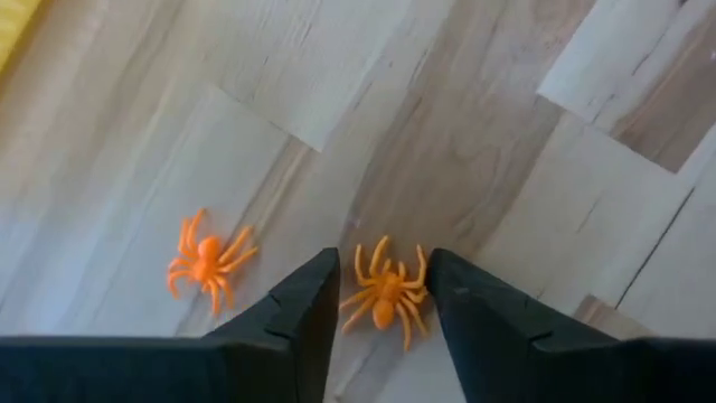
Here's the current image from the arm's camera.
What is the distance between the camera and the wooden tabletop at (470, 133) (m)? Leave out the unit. 0.093
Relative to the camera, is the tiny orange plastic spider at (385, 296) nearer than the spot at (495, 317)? no
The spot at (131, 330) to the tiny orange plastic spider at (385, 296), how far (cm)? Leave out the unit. 8.4
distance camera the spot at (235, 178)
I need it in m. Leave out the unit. 0.105
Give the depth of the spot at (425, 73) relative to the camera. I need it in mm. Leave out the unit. 93
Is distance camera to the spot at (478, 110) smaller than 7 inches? yes
